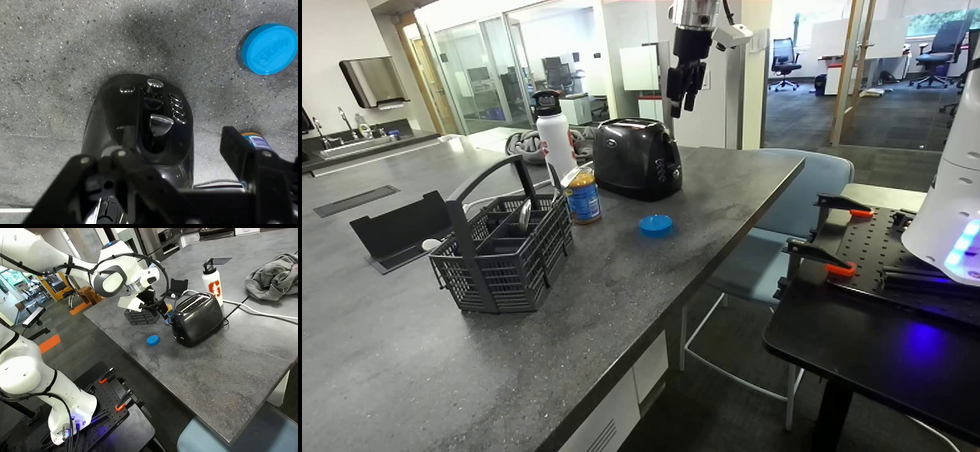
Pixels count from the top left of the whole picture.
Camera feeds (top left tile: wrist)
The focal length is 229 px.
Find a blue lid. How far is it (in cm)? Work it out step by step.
Position in the image: (269, 48)
Endpoints: (269, 23), (269, 74)
Size in pixels = 74 - 23 = 51 px
True size ~ 7.4 cm
Depth = focal length * true size / size in pixels = 229 * 7.4 / 51 = 33.2 cm
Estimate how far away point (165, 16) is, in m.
0.318
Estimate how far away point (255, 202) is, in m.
0.079
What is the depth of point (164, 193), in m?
0.085
